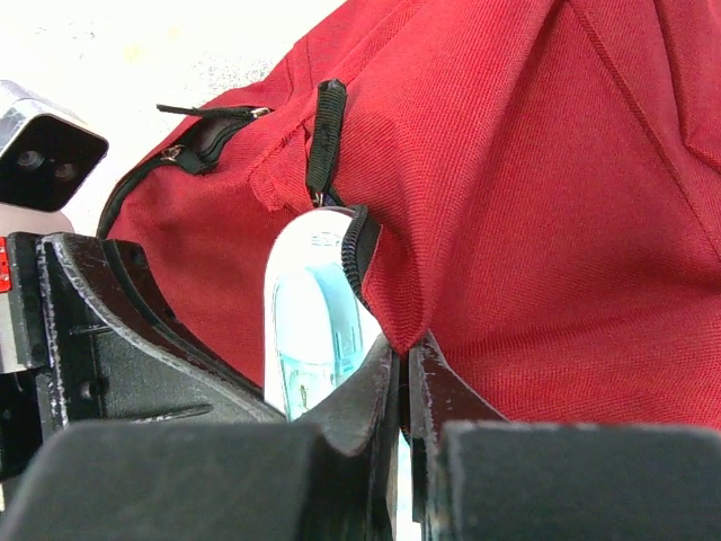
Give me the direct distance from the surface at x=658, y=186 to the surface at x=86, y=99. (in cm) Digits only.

46.2

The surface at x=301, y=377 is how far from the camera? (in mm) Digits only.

174

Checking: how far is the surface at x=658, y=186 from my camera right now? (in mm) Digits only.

210

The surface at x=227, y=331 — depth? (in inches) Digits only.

11.0

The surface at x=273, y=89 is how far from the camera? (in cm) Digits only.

29.1

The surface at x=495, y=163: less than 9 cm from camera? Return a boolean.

false

